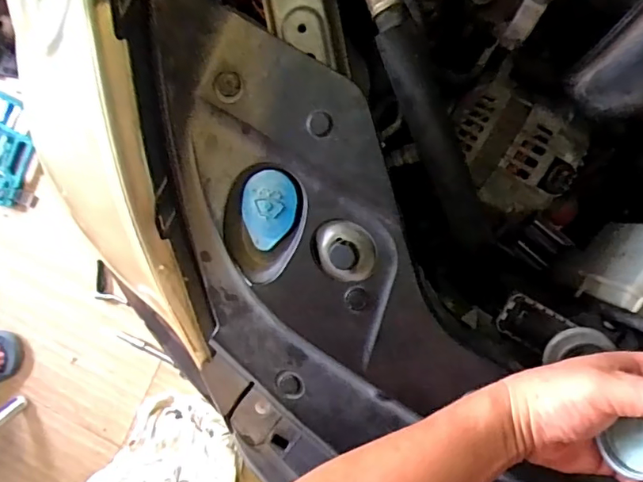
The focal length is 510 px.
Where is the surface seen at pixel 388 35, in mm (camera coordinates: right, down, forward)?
(49, -149, 370)

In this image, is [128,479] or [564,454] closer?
[564,454]

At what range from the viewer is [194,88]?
1.287 feet

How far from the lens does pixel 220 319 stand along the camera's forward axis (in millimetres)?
449

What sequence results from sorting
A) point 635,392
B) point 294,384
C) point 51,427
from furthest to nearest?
point 51,427 → point 294,384 → point 635,392

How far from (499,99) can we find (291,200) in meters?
0.237

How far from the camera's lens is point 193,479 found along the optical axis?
3.930ft

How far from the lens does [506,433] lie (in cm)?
33.2

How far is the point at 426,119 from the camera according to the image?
38.3 cm

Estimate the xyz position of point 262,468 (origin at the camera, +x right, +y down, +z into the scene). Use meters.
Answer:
(-0.056, 0.215, 0.484)

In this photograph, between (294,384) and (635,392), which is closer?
(635,392)

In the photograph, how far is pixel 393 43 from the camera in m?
0.371

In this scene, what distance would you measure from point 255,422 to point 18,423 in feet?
4.075

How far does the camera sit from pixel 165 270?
0.455 metres

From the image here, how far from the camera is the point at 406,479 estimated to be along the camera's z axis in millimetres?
308

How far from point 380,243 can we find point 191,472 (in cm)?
106.4

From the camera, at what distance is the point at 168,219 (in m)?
0.432

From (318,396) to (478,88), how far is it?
0.328 metres

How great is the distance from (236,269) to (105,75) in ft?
0.580

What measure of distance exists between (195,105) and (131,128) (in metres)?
0.051

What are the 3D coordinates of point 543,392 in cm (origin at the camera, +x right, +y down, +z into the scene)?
(14.2, 9.7, 32.5)

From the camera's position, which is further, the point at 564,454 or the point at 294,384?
the point at 294,384

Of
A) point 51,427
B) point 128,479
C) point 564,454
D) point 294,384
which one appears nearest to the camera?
point 564,454
